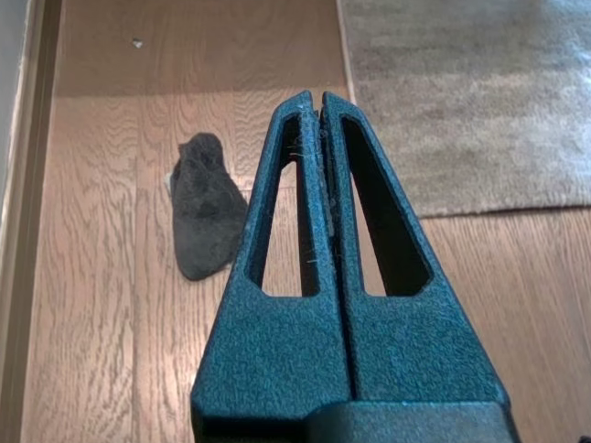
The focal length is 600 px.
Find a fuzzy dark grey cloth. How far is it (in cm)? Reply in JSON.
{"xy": [210, 208], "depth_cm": 67.2}
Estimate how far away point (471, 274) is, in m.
0.701
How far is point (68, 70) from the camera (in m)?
0.806
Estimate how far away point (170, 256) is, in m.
0.704
